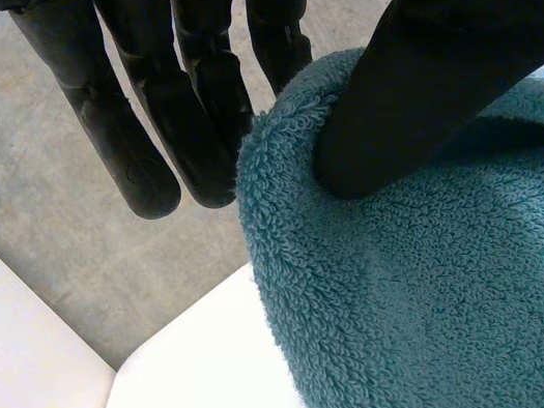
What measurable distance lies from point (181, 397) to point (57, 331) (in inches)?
9.78

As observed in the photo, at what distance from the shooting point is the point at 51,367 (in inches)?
19.81

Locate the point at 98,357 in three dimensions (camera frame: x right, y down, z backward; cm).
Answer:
(-26.3, 23.4, -60.4)

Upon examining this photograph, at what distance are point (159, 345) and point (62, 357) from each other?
0.129 meters

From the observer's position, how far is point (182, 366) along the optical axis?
48.9 centimetres

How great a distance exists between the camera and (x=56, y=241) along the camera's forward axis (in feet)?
1.921

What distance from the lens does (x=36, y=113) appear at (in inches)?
21.66

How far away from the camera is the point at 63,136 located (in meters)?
0.562

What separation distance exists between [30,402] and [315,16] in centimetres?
61.9

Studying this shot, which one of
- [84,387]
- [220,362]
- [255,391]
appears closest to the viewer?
[255,391]

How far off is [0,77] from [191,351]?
443 millimetres

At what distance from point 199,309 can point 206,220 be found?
0.444ft

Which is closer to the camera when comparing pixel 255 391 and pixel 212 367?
pixel 255 391

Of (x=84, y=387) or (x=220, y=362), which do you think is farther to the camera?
(x=84, y=387)

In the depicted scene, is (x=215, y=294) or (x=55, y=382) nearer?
(x=55, y=382)

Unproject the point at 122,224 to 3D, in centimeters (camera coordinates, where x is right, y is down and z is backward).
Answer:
(-22.3, 3.0, -60.0)

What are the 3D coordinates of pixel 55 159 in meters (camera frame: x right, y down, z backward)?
(-0.306, -0.062, -0.565)

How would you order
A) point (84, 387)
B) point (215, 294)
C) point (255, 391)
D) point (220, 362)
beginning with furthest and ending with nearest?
point (215, 294), point (84, 387), point (220, 362), point (255, 391)

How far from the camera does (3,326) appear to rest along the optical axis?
0.479 m

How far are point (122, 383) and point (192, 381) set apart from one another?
181mm

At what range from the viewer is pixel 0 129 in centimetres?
54.5

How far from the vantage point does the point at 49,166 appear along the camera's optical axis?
0.565 meters

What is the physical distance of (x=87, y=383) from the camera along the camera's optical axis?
0.539 metres
